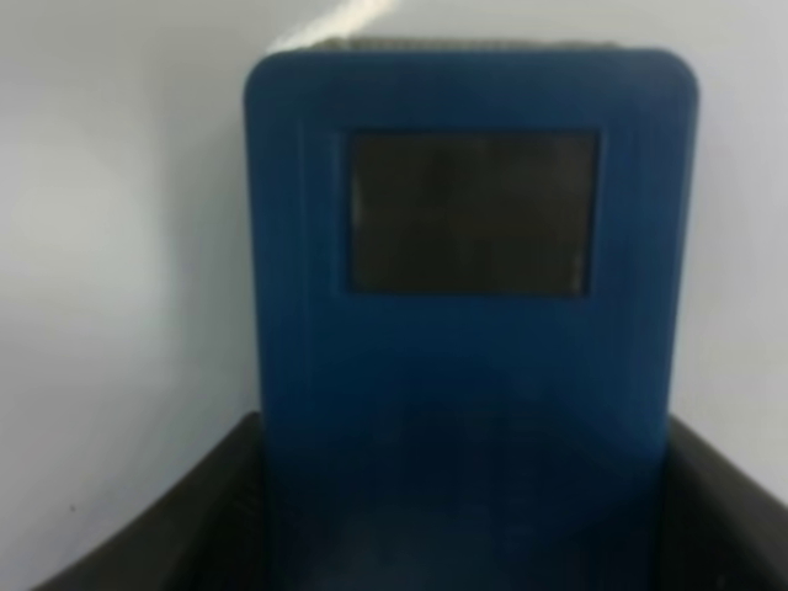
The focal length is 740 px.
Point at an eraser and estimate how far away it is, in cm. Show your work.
Position in the image: (468, 309)
Endpoints: (257, 319), (675, 319)
Size in the image = 675 - 257 = 418 px
True size ≈ 5.9 cm
Depth = focal length × true size / size in the image = 740 × 5.9 / 418 = 10.4 cm
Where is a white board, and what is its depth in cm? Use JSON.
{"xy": [112, 246], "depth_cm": 15.7}
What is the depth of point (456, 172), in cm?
10.1
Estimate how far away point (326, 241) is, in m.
0.105
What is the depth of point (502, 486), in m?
0.108
